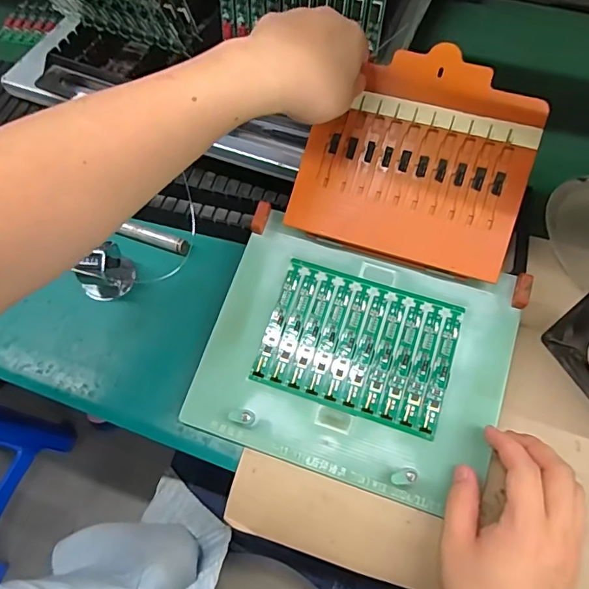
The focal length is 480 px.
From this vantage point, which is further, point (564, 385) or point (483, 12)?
point (483, 12)

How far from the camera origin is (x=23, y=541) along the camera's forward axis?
1056mm

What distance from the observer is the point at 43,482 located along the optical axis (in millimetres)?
1106

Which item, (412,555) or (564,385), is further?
(564,385)

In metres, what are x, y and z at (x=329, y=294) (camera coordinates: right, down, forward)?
(0.032, 0.000, 0.446)

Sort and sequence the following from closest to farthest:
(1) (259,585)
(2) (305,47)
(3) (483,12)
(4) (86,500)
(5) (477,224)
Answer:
(2) (305,47) → (1) (259,585) → (5) (477,224) → (3) (483,12) → (4) (86,500)

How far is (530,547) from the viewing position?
0.311 m

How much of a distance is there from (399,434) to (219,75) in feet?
1.007

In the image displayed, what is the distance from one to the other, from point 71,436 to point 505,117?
1.200m

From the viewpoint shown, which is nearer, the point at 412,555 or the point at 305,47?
the point at 305,47

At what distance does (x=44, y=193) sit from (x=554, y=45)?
778 mm

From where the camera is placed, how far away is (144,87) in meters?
0.302

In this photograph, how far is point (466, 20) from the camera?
2.414 ft

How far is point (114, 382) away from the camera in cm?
44.7

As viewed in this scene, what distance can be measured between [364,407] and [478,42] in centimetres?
64.3

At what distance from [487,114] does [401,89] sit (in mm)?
80

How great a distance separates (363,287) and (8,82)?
0.461 metres

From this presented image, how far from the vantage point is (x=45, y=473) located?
3.652 ft

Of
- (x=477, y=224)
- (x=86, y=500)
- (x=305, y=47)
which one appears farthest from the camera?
(x=86, y=500)

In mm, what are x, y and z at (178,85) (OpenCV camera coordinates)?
(-74, -133, 305)

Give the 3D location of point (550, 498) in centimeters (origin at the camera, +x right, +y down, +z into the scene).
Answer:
(17.9, 14.3, 33.6)

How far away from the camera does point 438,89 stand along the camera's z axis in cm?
43.5

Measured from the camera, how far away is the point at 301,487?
40.8cm
